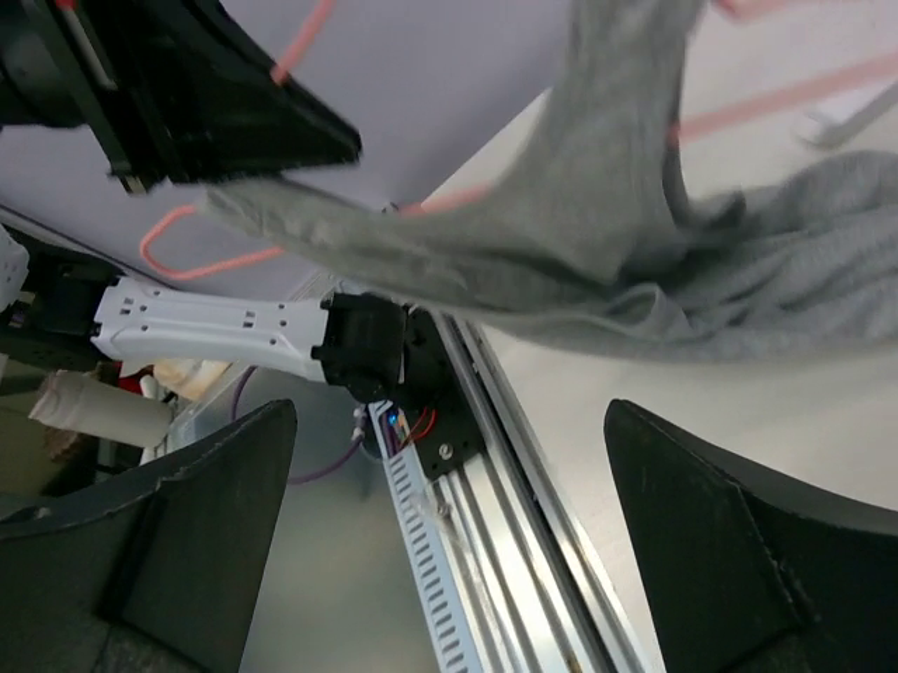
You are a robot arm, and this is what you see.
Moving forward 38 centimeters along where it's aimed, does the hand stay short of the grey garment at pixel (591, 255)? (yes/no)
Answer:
no
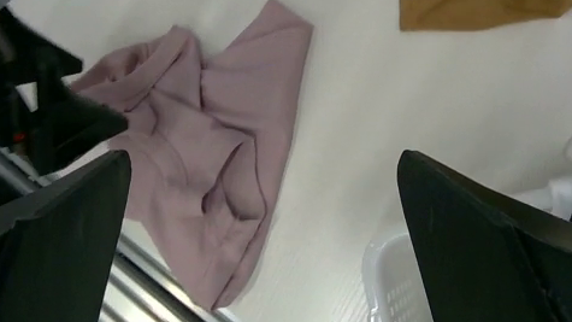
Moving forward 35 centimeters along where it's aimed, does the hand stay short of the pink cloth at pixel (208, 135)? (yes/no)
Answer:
no
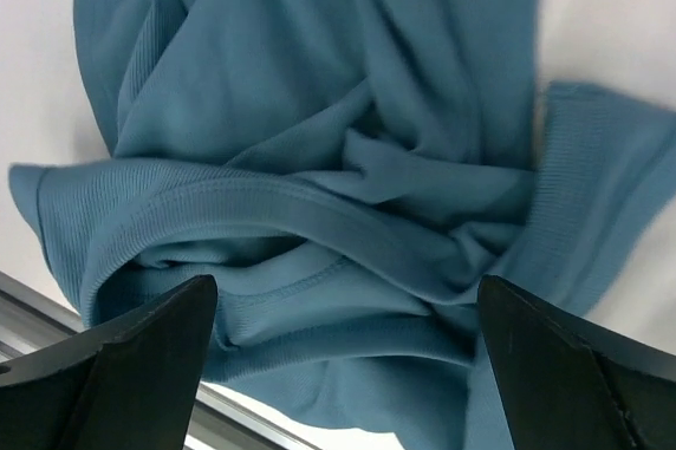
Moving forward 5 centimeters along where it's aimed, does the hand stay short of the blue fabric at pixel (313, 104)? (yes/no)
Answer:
yes
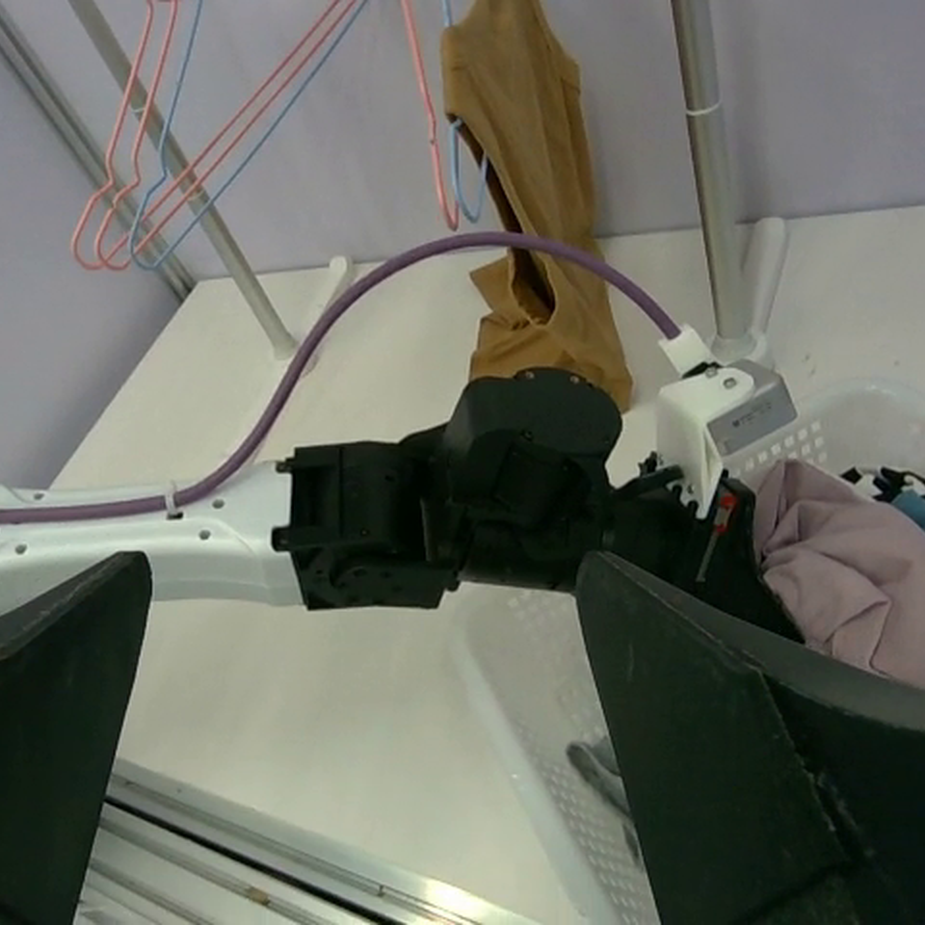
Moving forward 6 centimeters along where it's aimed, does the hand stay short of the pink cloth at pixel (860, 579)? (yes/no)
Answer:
yes
